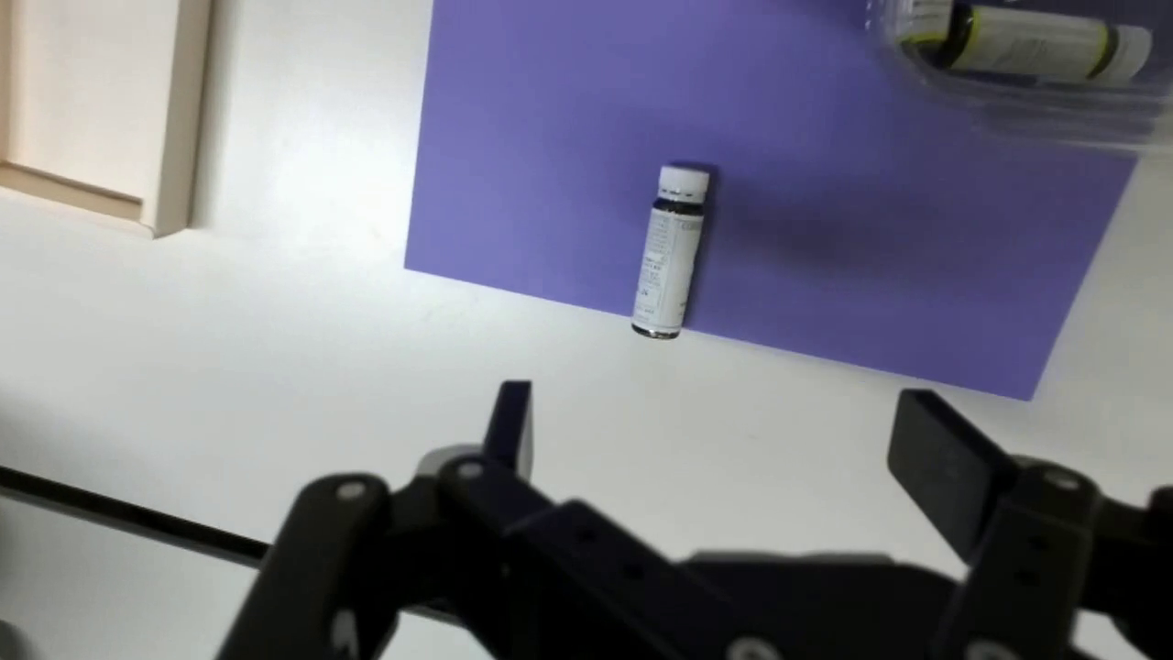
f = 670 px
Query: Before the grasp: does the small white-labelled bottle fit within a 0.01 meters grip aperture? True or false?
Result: False.
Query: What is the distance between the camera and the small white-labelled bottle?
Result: About 0.312 meters.
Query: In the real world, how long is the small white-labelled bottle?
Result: About 0.081 meters.
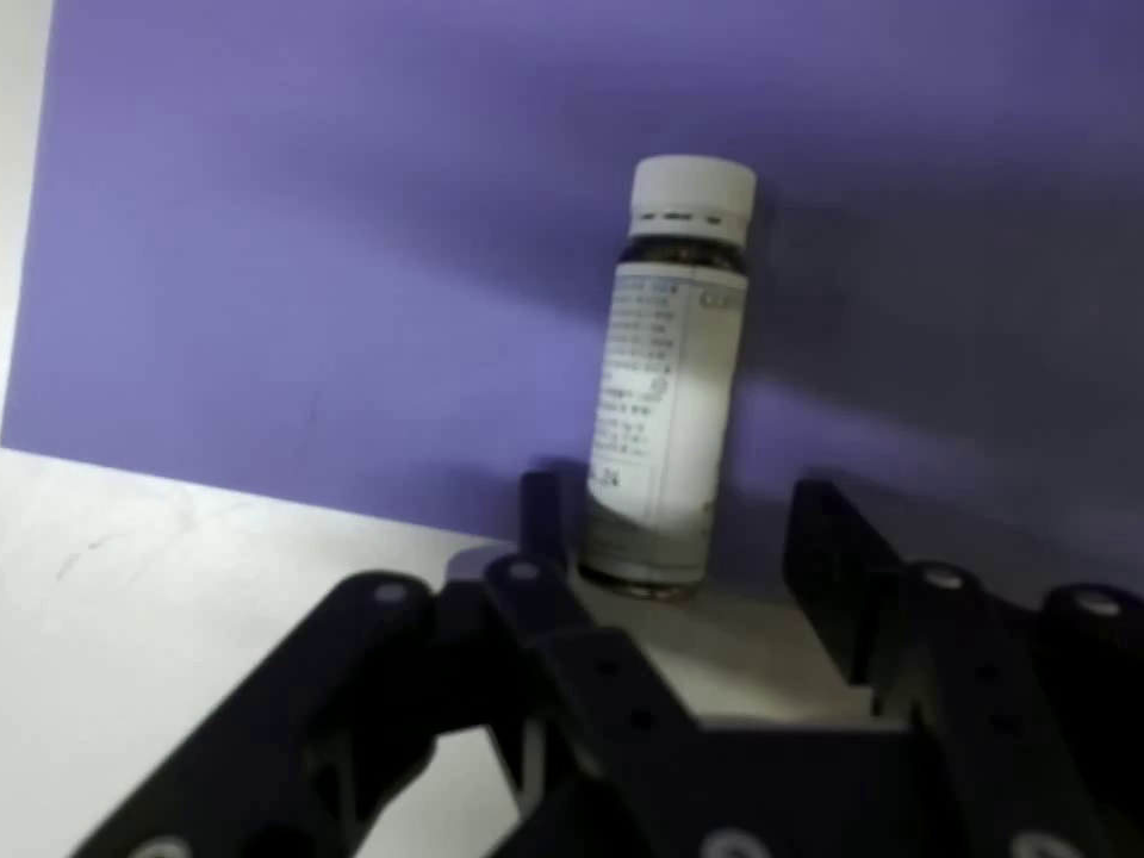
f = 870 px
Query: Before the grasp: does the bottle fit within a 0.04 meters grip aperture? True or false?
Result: True.
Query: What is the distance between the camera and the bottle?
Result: About 0.162 meters.
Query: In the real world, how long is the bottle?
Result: About 0.081 meters.
